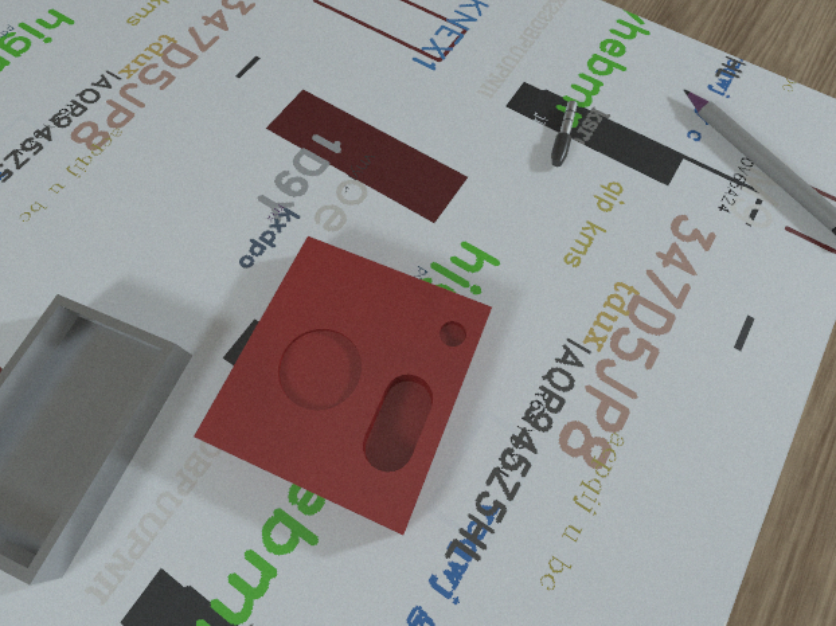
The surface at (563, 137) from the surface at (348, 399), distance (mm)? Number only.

210

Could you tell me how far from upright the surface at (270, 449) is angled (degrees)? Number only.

90

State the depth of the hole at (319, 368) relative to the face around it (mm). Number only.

3

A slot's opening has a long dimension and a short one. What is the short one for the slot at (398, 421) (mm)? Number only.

24

